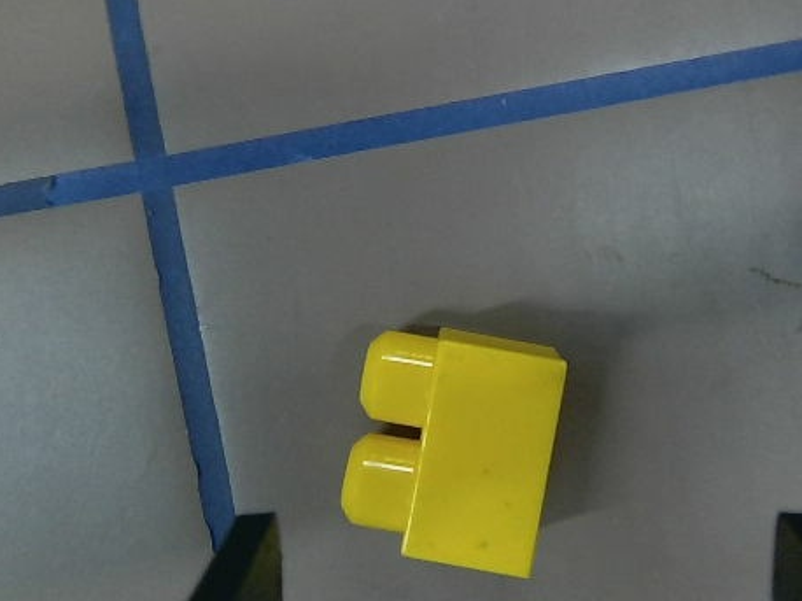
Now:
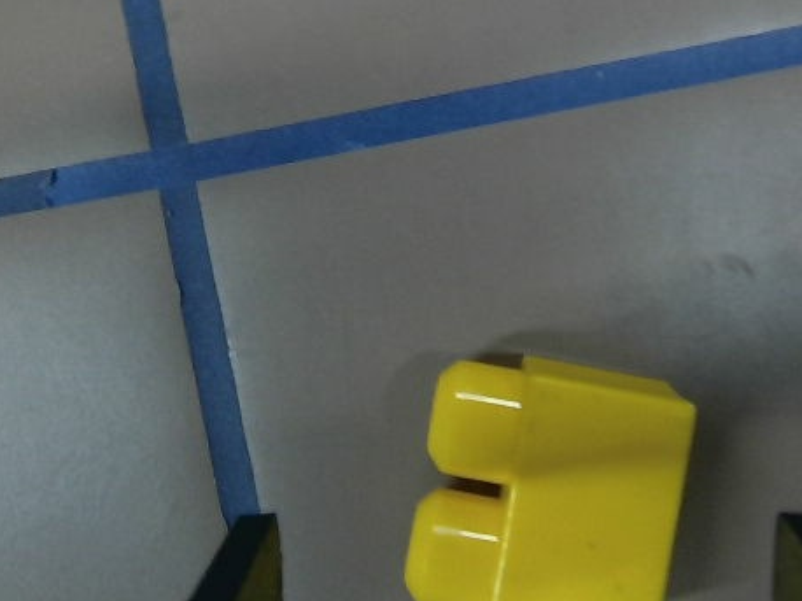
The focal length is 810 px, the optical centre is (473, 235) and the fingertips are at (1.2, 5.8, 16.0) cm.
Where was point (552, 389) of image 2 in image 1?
[457, 352]
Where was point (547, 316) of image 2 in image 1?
[460, 295]
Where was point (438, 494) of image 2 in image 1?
[368, 438]
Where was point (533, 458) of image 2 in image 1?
[441, 405]
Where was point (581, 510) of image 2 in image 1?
[479, 442]
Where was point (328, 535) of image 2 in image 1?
[280, 471]
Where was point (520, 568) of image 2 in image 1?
[431, 492]
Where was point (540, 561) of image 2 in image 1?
[446, 486]
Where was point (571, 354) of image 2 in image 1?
[477, 325]
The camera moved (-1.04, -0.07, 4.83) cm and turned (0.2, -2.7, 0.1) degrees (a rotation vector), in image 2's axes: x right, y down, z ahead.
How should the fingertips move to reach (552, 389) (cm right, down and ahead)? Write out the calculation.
Match in image 1: (457, 352)
Lens distortion: small
With the camera's turn undone = (457, 352) rotated by (-0.2, 2.7, -0.1) degrees = (495, 355)
Parallax in x = 495 - 552 = -57 px
Pixels from centre = 495 - 473 = 22 px
Depth = (focal length × move right - pixels from centre × move ahead) / parallax = (810 × (-1.04) - 22 × 4.83) / (-57) = (-842.4 - 106.26) / (-57) = -948.66 / (-57) = 16.6 cm
Right of the camera = (x - centre x) × depth / focal length = (552 - 473) × 16.6 / 810 = 1.6 cm
Down from the camera = (y - centre y) × depth / focal length = (389 - 235) × 16.6 / 810 = 3.2 cm
Offset = (right, down, depth) - fingertips = (1.6, 3.2, 16.6) - (1.2, 5.8, 16.0) = (0.4, -2.6, 0.6) cm
Between the fingers? no
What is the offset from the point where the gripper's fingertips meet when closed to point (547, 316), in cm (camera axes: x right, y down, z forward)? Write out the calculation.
Match in image 1: (460, 295)
Lens distortion: small
With the camera's turn undone = (460, 295) rotated by (-0.2, 2.7, -0.1) degrees = (498, 298)
Parallax in x = 498 - 547 = -49 px
Pixels from centre = 498 - 473 = 25 px
Depth = (focal length × move right - pixels from centre × move ahead) / parallax = (810 × (-1.04) - 25 × 4.83) / (-49) = (-842.4 - 120.75) / (-49) = -963.15 / (-49) = 19.7 cm
Right of the camera = (x - centre x) × depth / focal length = (547 - 473) × 19.7 / 810 = 1.8 cm
Down from the camera = (y - centre y) × depth / focal length = (316 - 235) × 19.7 / 810 = 2.0 cm
Offset = (right, down, depth) - fingertips = (1.8, 2.0, 19.7) - (1.2, 5.8, 16.0) = (0.6, -3.8, 3.7) cm
Between the fingers? no
